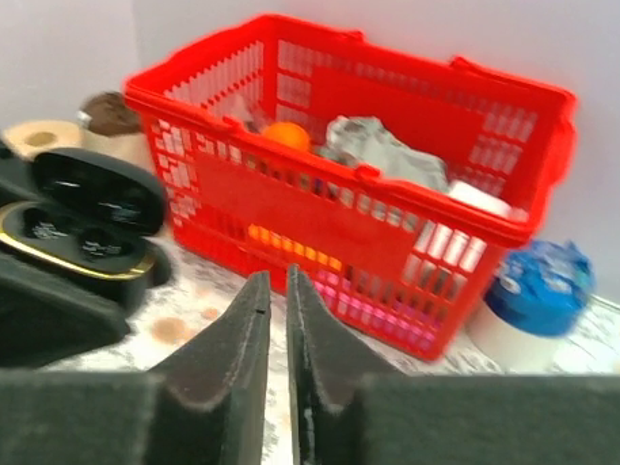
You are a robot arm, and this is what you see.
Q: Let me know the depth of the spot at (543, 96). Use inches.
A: 25.8in.
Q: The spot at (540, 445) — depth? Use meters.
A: 0.033m.
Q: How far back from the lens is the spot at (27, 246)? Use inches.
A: 6.4in.
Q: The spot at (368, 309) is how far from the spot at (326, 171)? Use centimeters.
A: 19.3cm.
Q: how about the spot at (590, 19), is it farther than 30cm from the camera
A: Yes.
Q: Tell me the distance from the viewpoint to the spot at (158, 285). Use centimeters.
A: 18.2cm.
